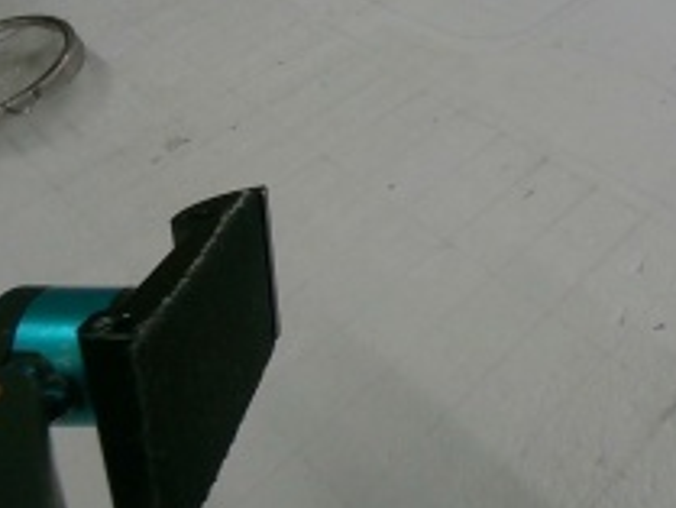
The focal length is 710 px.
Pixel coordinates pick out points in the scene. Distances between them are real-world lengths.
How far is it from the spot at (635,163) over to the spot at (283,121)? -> 12.5 centimeters
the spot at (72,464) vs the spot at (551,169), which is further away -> The spot at (551,169)
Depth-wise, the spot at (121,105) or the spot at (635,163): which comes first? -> The spot at (635,163)
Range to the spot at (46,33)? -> 32.9 centimeters
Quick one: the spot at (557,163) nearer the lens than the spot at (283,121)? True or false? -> True
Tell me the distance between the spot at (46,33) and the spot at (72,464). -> 21.8 centimeters
